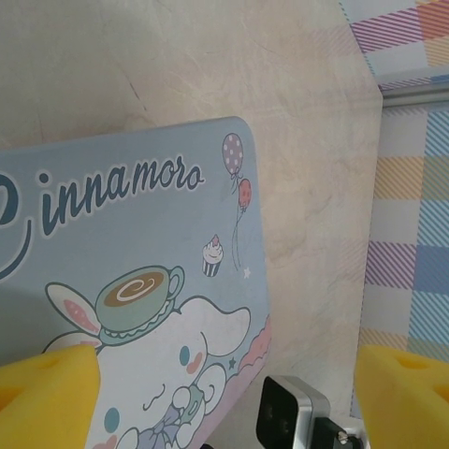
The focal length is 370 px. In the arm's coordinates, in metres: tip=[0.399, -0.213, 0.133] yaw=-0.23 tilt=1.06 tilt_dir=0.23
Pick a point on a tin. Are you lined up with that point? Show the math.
Tin: at (117, 271)
Spot straight below the gripper: (123, 337)
Offset right in the picture ~ -0.002 m
Offset up in the picture ~ 0.020 m
Picture right, in the arm's axes = (cos(yaw), sin(yaw)) = (cos(-0.23), sin(-0.23)) = (0.974, -0.228)
Picture up, in the arm's axes = (-sin(yaw), cos(yaw)) = (0.228, 0.974)
Move = offset right * picture right + offset up * picture up = -0.002 * (0.974, -0.228) + 0.020 * (0.228, 0.974) = (0.003, 0.020) m
New position = tip + move = (0.399, -0.213) + (0.003, 0.020) = (0.402, -0.193) m
Length of the move = sqrt(0.003**2 + 0.020**2) = 0.02022 m
Lined up (within 0.02 m)? 0.02022 >= 0.02, so no
